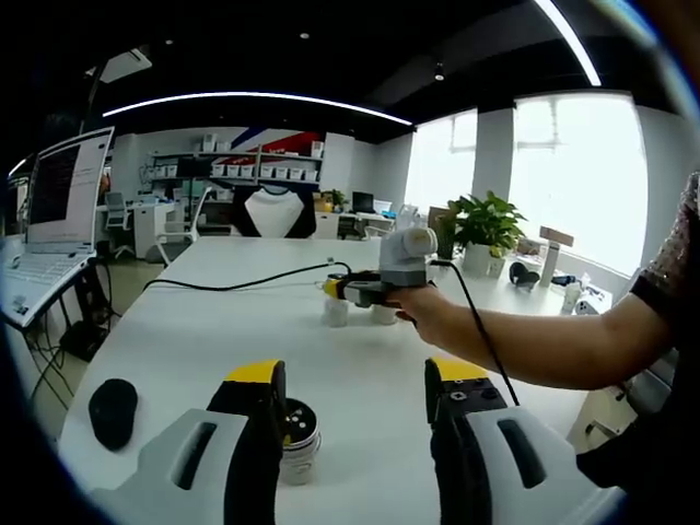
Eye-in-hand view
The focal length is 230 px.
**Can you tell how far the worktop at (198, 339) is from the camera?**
28.8 cm.

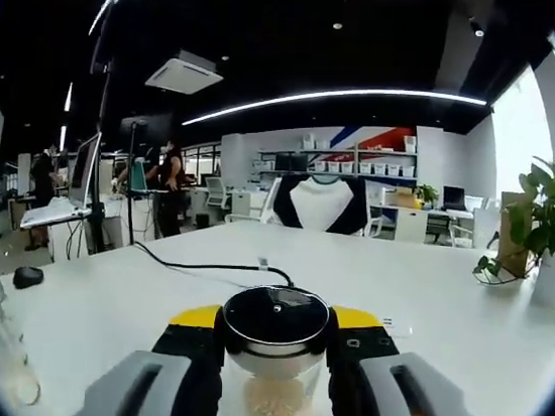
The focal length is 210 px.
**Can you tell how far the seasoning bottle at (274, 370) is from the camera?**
7.7 cm.

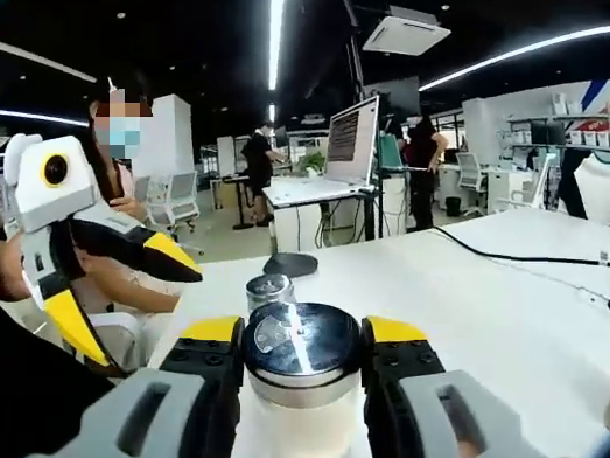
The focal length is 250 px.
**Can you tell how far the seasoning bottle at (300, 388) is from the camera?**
8.0 cm.

